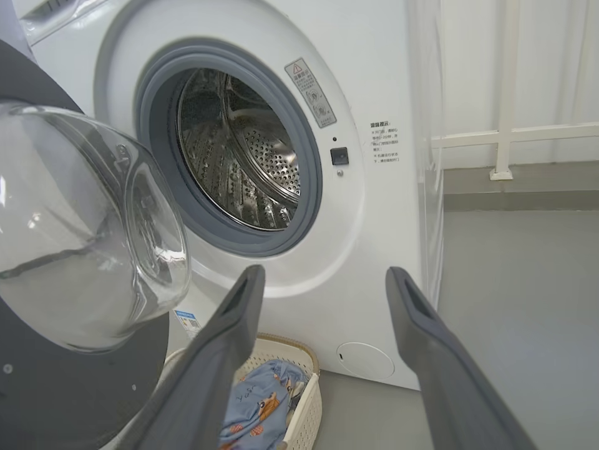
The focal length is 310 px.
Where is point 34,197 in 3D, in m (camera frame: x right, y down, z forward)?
(-0.208, -0.022, 0.246)

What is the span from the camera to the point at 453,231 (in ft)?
3.168

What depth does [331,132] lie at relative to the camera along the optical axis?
37.2cm

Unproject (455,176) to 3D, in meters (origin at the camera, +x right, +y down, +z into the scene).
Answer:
(0.578, -0.180, 1.131)

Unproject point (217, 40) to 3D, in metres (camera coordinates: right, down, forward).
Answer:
(-0.099, -0.220, 0.372)

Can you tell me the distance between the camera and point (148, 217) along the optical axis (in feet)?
1.176

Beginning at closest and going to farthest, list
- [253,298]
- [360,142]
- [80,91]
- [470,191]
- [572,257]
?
[253,298], [360,142], [80,91], [572,257], [470,191]

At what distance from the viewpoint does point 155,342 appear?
40.6 cm

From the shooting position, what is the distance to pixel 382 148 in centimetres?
34.0

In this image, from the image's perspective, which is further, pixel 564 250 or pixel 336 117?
pixel 564 250

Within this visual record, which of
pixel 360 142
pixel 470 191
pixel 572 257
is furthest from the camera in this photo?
pixel 470 191

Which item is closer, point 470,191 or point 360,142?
point 360,142

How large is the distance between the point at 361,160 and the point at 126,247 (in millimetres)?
270

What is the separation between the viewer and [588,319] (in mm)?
579

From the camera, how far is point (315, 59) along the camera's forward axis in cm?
33.2

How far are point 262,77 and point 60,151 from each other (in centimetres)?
22.1

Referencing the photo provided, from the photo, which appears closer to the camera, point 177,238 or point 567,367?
point 177,238

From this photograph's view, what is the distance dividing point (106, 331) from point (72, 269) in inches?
3.01

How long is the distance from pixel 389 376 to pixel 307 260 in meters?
0.258

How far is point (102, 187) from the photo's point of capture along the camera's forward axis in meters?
0.306

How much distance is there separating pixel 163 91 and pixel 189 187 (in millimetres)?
173

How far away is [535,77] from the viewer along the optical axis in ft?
3.018

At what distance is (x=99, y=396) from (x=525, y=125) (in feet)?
4.161
